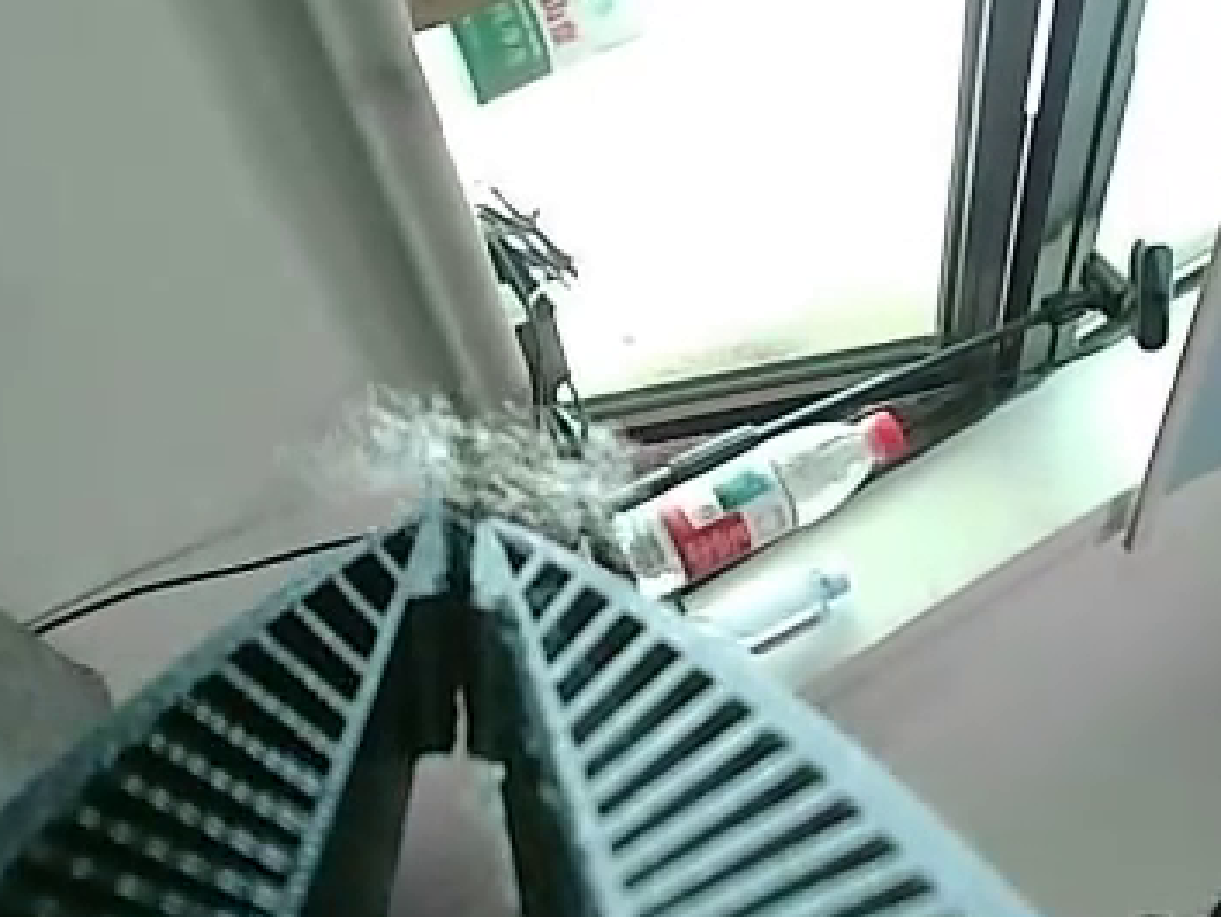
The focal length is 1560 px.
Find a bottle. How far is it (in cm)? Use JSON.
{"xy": [790, 479], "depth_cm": 95.8}
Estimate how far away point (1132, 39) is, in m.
0.820
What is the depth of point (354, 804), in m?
0.102
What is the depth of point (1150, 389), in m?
1.038
